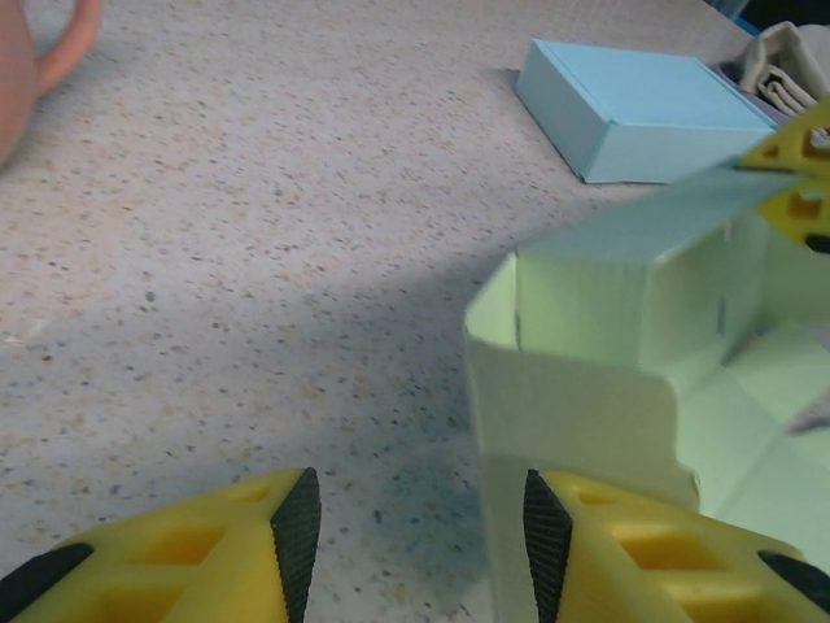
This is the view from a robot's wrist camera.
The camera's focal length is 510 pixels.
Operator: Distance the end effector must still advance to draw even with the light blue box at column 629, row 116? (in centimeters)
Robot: 26.3 centimeters or so.
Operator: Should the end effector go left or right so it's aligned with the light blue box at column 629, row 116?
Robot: Pretty sure it's right.
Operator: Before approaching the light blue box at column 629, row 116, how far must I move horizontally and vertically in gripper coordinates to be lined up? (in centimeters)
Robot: Move the gripper 12.6 centimeters to the right and 3.9 centimeters up.
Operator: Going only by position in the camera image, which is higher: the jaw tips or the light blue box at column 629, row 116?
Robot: In the camera image, the light blue box at column 629, row 116 appears higher than the jaw tips.
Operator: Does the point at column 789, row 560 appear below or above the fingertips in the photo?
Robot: In the photo, the point at column 789, row 560 is below the fingertips.
